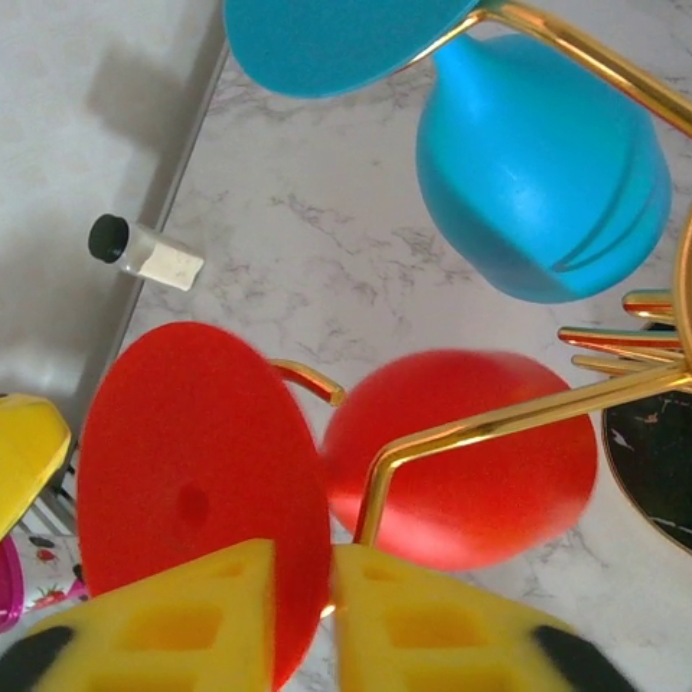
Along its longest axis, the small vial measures 108mm.
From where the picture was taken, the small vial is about 516mm away.
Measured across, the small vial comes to 43mm.
